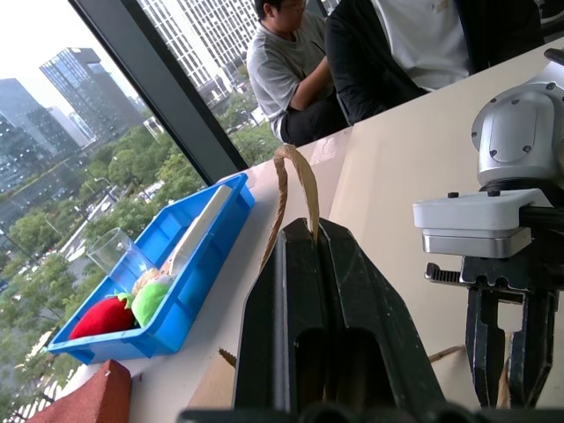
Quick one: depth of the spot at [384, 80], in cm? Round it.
About 88 cm from the camera.
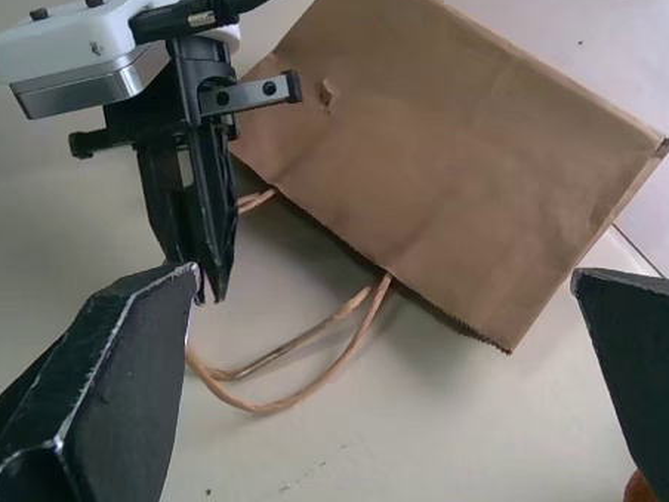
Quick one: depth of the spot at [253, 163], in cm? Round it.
About 30 cm from the camera.
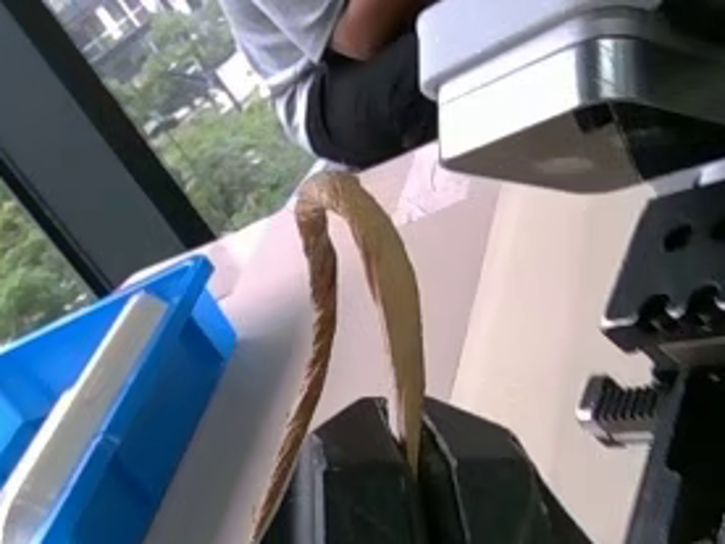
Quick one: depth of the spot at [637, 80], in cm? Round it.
About 14 cm from the camera.
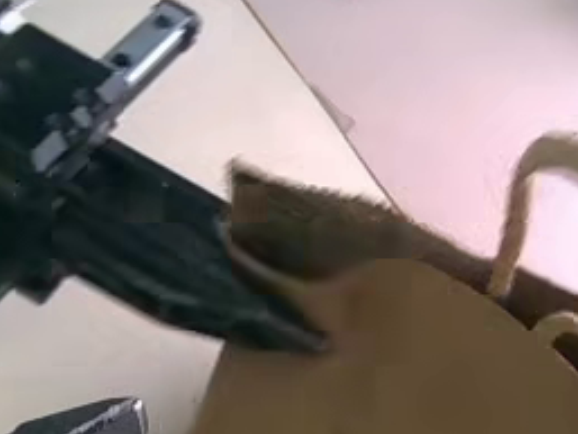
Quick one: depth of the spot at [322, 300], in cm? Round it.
About 19 cm from the camera.
